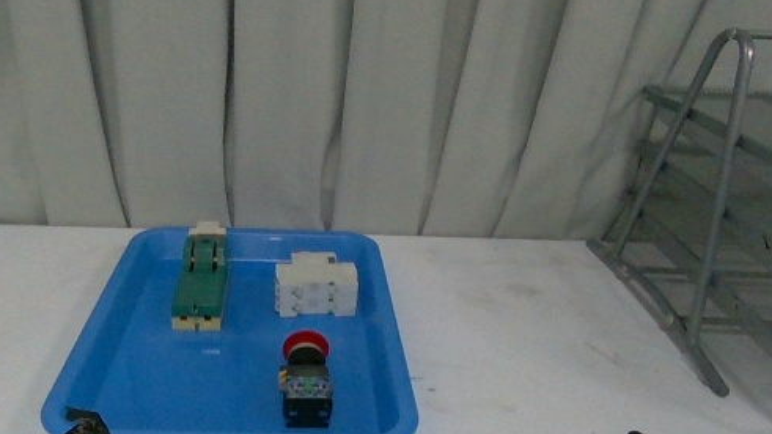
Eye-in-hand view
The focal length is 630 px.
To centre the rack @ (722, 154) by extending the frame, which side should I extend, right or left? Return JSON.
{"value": "right"}
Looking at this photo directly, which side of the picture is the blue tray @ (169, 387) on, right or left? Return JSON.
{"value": "left"}
